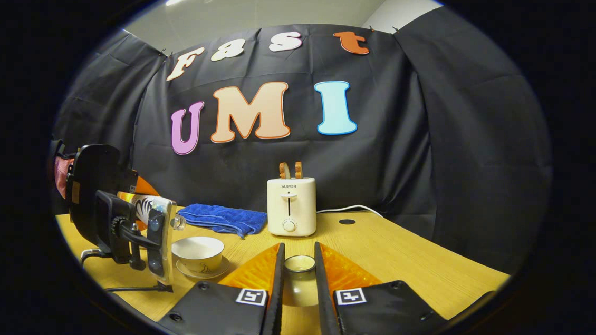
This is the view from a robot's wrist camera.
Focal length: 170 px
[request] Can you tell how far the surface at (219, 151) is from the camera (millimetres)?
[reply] 741 mm
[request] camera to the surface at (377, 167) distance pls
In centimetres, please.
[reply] 63.7 cm
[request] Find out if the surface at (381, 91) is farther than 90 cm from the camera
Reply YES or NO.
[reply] NO
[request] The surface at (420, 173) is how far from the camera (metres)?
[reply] 0.593 m
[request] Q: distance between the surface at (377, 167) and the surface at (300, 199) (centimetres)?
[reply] 41.1 cm
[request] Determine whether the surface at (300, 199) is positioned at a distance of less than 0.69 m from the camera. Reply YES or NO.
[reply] YES
